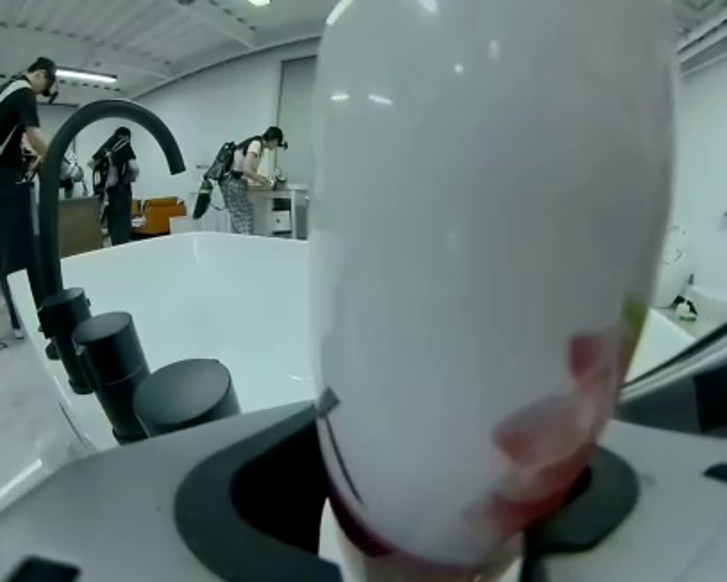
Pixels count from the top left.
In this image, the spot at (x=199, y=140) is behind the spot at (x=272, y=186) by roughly 0.74 m.
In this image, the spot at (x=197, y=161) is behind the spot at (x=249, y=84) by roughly 0.63 m.
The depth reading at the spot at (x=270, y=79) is 3.24 m.
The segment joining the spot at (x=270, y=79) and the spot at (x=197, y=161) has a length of 1.82 m.
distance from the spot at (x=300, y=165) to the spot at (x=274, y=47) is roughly 1.92 m
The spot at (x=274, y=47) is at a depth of 3.07 m.
